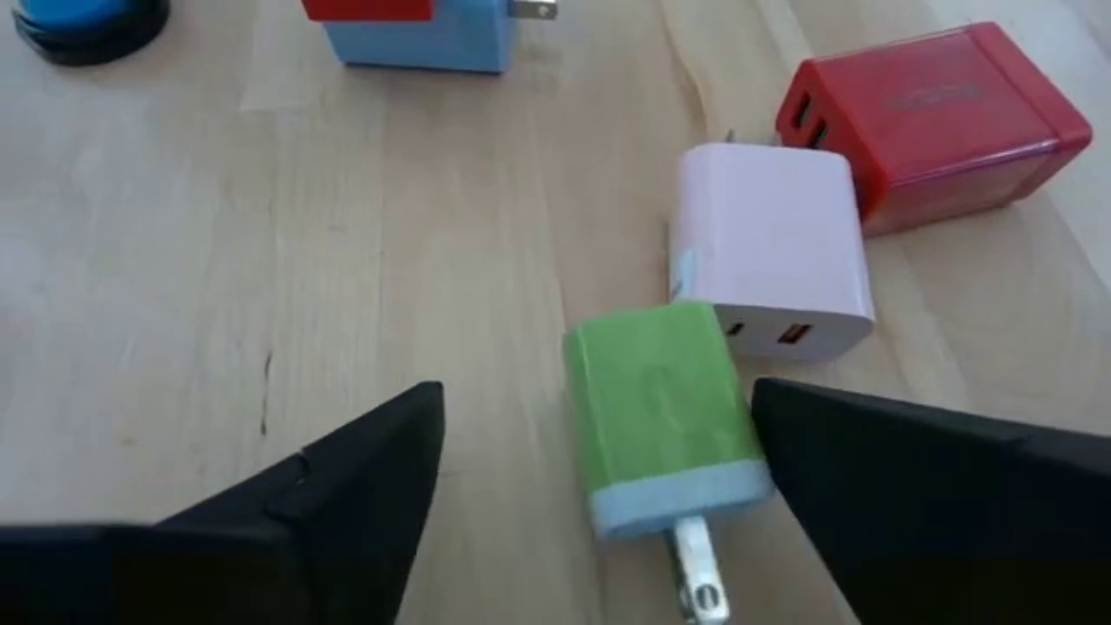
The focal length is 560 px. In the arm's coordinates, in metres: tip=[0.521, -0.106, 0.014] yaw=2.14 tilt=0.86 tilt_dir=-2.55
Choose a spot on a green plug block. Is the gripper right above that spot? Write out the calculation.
Green plug block: at (660, 417)
Where the gripper would land: (608, 407)
Gap right in the picture ≈ 0.009 m
Gap up in the picture ≈ -0.005 m
Picture right, in the arm's axes = (cos(yaw), sin(yaw)) = (cos(2.14), sin(2.14)) = (-0.539, 0.842)
Picture up, in the arm's axes = (-sin(yaw), cos(yaw)) = (-0.842, -0.539)
Move = gap right × picture right + gap up × picture up = 0.009 × (-0.539, 0.842) + (-0.005) × (-0.842, -0.539) = (-0.001, 0.010) m
Goal = tip + move = (0.521, -0.106) + (-0.001, 0.010) = (0.520, -0.096) m
Distance to move = √((-0.001)² + 0.010²) = 0.010 m
Lined up (within 0.02 m)? 0.010 < 0.02, so yes
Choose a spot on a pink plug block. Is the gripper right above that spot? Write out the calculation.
Pink plug block: at (773, 252)
Where the gripper would land: (608, 407)
Gap right in the picture ≈ 0.037 m
Gap up in the picture ≈ 0.033 m
Picture right, in the arm's axes = (cos(yaw), sin(yaw)) = (cos(2.14), sin(2.14)) = (-0.539, 0.842)
Picture up, in the arm's axes = (-sin(yaw), cos(yaw)) = (-0.842, -0.539)
Move = gap right × picture right + gap up × picture up = 0.037 × (-0.539, 0.842) + 0.033 × (-0.842, -0.539) = (-0.048, 0.013) m
Goal = tip + move = (0.521, -0.106) + (-0.048, 0.013) = (0.473, -0.093) m
Distance to move = √((-0.048)² + 0.013²) = 0.050 m
Lined up (within 0.02 m)? 0.050 ≥ 0.02, so no
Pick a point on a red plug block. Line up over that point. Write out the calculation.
Red plug block: at (920, 122)
Where the gripper would land: (608, 407)
Gap right in the picture ≈ 0.079 m
Gap up in the picture ≈ 0.069 m
Picture right, in the arm's axes = (cos(yaw), sin(yaw)) = (cos(2.14), sin(2.14)) = (-0.539, 0.842)
Picture up, in the arm's axes = (-sin(yaw), cos(yaw)) = (-0.842, -0.539)
Move = gap right × picture right + gap up × picture up = 0.079 × (-0.539, 0.842) + 0.069 × (-0.842, -0.539) = (-0.101, 0.029) m
Goal = tip + move = (0.521, -0.106) + (-0.101, 0.029) = (0.420, -0.077) m
Distance to move = √((-0.101)² + 0.029²) = 0.105 m
Already lined up (within 0.02 m)? 0.105 ≥ 0.02, so no
